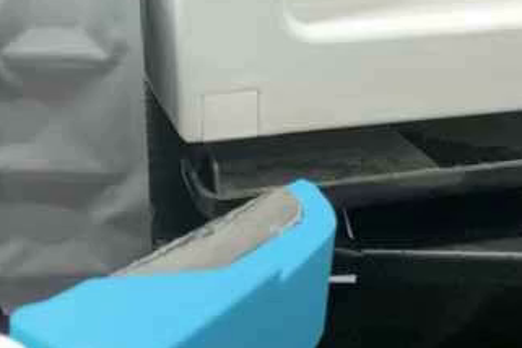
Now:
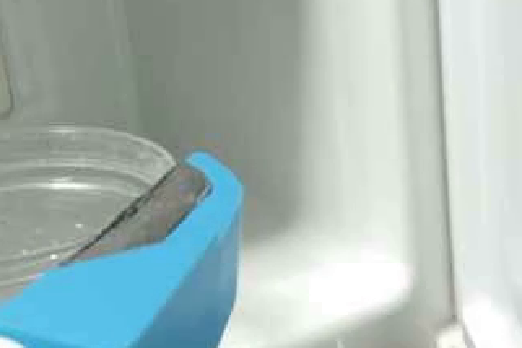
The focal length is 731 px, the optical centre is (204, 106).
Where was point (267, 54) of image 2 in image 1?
out of view
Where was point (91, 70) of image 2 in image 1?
out of view
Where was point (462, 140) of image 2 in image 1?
out of view
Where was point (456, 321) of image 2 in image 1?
out of view
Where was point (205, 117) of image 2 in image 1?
out of view
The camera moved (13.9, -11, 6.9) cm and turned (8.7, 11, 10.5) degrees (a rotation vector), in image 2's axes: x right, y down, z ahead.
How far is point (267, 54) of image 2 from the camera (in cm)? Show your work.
Same point in image 1: out of view, so can't triangulate
Estimated depth ≈ 33.1 cm
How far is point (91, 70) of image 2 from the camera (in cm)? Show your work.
Same point in image 1: out of view, so can't triangulate
Estimated depth ≈ 47.4 cm
